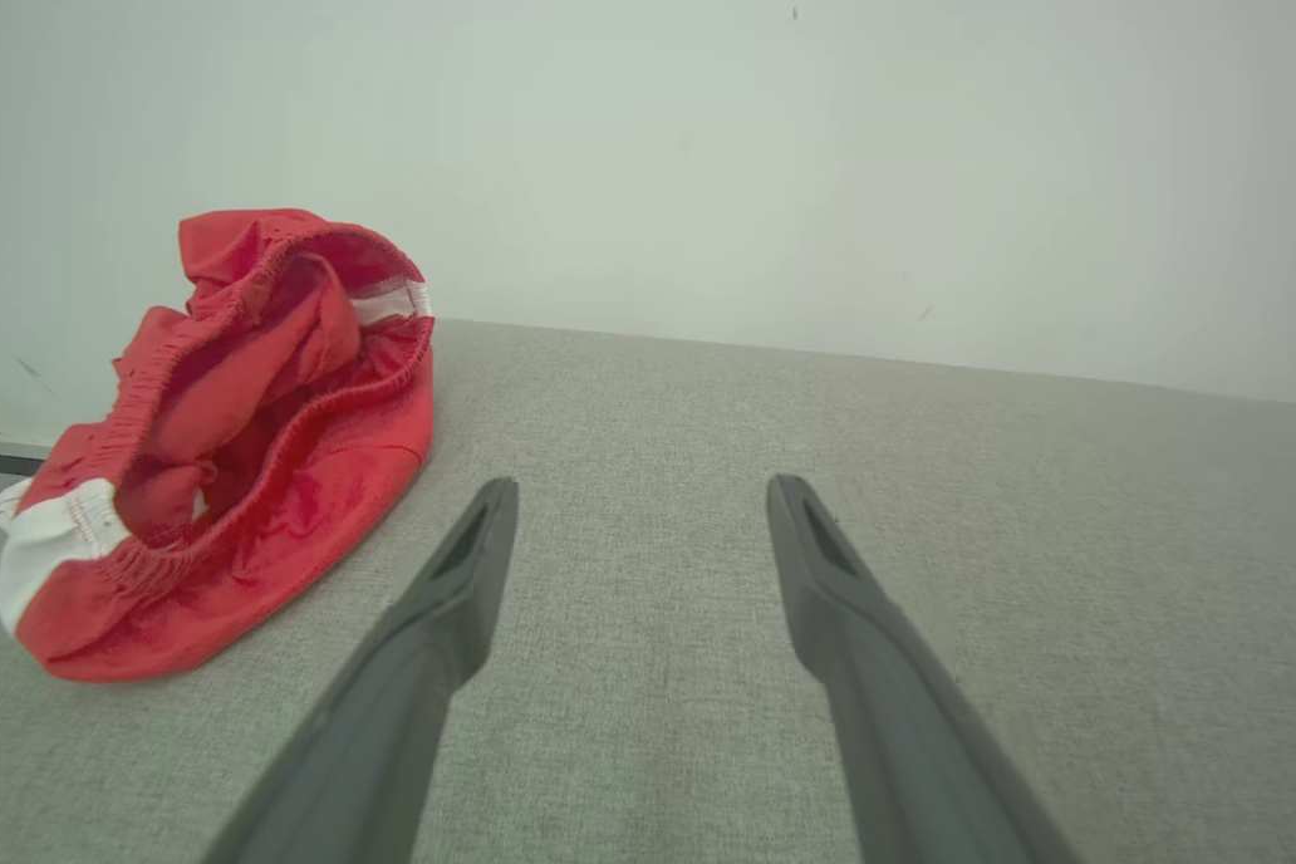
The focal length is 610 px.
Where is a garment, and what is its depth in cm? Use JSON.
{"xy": [232, 440], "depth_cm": 24.7}
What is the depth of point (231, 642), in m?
0.21
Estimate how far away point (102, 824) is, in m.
0.17
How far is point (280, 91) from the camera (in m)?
0.55
